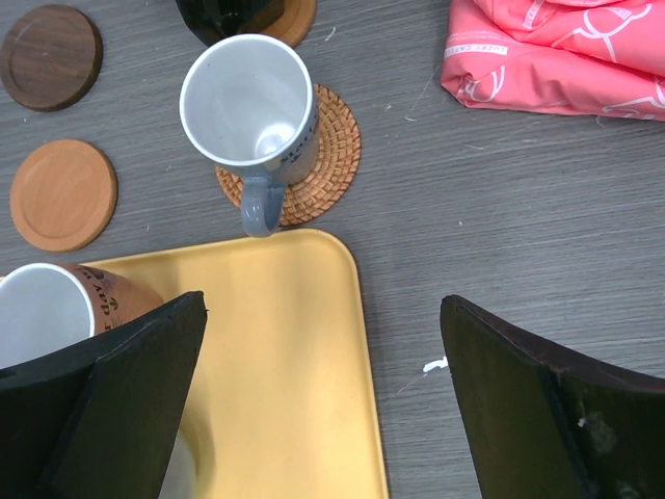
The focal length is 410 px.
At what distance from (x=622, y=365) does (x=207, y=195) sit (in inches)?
11.75

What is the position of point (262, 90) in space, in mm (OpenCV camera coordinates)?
(-39, -99, 248)

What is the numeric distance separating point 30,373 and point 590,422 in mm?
97

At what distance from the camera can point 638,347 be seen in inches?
9.81

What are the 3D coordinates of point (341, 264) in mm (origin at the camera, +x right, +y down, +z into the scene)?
(10, 7, 279)

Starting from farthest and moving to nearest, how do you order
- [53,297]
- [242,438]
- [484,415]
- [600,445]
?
[242,438] > [53,297] > [484,415] > [600,445]

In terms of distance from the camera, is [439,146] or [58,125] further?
[58,125]

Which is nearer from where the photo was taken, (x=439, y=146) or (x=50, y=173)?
(x=439, y=146)

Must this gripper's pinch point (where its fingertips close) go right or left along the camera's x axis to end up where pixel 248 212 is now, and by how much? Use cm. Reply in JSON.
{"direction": "left", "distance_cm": 3.9}

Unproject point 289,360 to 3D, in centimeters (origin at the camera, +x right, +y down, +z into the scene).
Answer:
(-2.6, 7.3, 28.0)

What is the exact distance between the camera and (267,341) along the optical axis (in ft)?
0.929

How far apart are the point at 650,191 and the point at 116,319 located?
33.3cm

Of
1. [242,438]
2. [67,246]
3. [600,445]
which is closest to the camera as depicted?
[600,445]

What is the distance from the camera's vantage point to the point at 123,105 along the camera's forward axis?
320 mm

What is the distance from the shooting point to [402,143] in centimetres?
28.4

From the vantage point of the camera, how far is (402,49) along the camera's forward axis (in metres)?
0.291

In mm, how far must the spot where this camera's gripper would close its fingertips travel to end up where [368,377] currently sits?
135

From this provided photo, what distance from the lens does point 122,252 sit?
0.308 m

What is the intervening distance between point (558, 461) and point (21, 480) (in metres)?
0.092

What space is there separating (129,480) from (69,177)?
29.1cm

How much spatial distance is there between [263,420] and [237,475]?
4.2 centimetres

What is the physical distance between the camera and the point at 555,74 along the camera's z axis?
238 mm

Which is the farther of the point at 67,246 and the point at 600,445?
the point at 67,246

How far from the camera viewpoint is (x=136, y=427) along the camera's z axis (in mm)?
98

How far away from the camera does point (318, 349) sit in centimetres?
27.7

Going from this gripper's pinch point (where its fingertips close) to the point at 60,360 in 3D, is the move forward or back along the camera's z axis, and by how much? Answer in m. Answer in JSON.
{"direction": "back", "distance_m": 0.065}

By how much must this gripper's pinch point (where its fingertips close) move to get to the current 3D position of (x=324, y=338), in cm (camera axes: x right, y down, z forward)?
(0.1, 3.9, 12.8)
